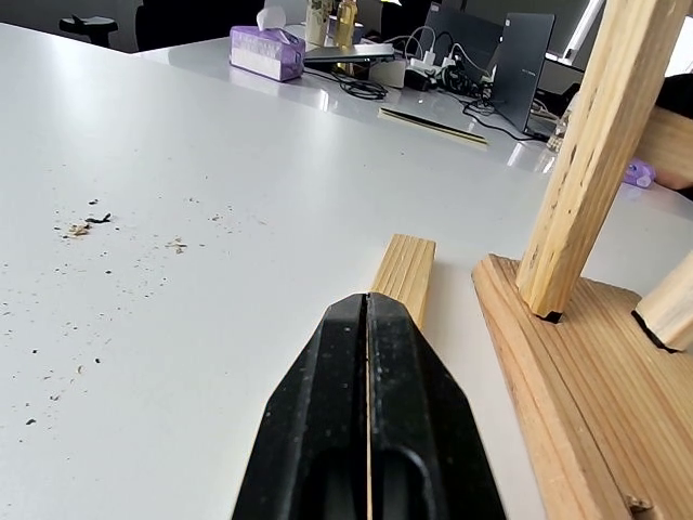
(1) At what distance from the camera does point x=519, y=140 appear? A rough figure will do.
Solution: 76 centimetres
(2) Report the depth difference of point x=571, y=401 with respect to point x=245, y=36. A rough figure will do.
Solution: -40 centimetres
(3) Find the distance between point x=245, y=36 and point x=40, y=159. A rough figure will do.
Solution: 47 centimetres
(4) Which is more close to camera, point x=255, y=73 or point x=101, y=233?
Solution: Point x=101, y=233
